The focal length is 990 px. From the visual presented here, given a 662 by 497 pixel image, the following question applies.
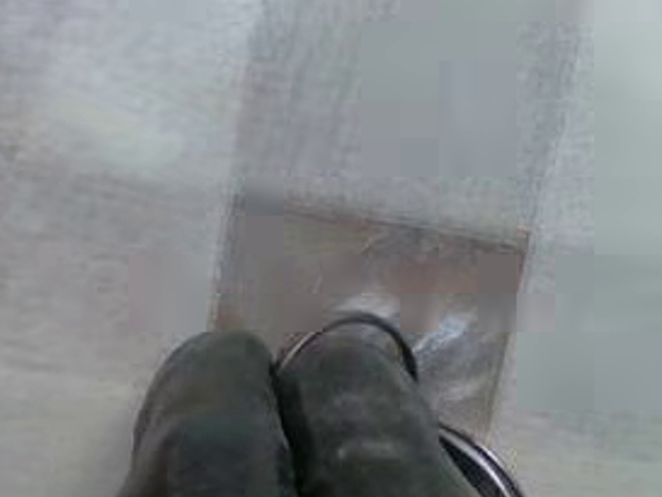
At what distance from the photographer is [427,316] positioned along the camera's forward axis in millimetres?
112

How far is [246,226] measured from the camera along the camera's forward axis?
0.107 m

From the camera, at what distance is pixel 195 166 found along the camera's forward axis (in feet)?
0.345

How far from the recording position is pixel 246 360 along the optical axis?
0.105 meters

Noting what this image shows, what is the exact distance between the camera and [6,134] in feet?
0.334

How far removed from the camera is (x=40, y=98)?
10.2cm

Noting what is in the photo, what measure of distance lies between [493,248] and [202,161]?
0.110 feet

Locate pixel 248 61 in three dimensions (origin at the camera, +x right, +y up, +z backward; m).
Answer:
(-0.009, 0.019, -0.104)

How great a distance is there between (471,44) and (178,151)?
3.2 cm

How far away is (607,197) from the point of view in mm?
112

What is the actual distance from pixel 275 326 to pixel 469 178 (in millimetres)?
26

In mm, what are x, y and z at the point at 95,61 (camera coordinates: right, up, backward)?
(-25, 19, -102)

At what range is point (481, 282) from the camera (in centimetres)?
11.2

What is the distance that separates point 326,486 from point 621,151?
5.5 centimetres

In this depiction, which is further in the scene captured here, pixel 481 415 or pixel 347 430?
pixel 481 415

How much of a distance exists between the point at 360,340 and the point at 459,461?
18mm

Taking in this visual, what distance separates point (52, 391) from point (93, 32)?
3.9cm

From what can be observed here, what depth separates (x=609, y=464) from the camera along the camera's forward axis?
0.390 feet

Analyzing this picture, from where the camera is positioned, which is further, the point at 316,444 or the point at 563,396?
the point at 563,396

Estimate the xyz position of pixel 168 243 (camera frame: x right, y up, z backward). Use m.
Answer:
(-0.018, 0.001, -0.106)
